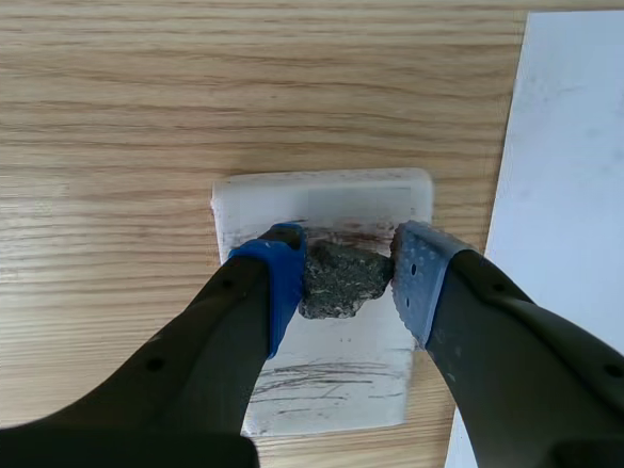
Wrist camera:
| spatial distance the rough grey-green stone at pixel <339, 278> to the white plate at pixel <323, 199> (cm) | 2.8 |
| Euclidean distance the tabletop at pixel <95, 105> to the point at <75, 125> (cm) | 0.8 |
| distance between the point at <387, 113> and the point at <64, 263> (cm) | 11.0 |
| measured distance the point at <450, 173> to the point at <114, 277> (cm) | 11.1 |
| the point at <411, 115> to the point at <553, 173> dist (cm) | 5.0 |
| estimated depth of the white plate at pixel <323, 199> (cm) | 11.3 |
